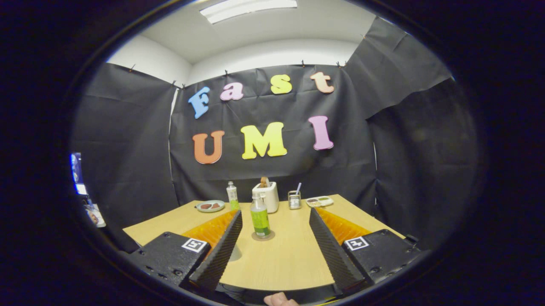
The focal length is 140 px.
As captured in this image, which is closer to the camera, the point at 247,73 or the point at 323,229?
the point at 323,229

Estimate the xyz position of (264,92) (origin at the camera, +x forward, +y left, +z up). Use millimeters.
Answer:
(1081, 106, 644)

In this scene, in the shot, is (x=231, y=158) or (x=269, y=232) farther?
(x=231, y=158)

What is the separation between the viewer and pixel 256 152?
1.021m

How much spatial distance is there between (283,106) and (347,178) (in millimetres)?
835

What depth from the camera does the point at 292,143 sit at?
3.330 feet

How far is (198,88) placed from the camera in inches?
44.59

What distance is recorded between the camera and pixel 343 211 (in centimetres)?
54.5

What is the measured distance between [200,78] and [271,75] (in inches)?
36.46

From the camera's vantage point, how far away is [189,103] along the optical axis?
111.0 centimetres

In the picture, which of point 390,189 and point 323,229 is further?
point 390,189

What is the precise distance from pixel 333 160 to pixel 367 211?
0.640 metres

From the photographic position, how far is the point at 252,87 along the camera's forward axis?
3.589 ft

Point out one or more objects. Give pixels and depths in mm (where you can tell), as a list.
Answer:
- green-labelled juice bottle (259, 219): 428 mm
- round coaster (263, 236): 422 mm
- plate (210, 206): 744 mm
- white toaster (266, 196): 672 mm
- wooden tabletop (285, 259)
- tray (319, 201): 731 mm

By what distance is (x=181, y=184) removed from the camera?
0.999m

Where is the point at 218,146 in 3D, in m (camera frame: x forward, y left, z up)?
(1.035, 0.467, 0.087)

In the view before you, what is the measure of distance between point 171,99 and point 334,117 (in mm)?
1655

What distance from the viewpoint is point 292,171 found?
3.236ft
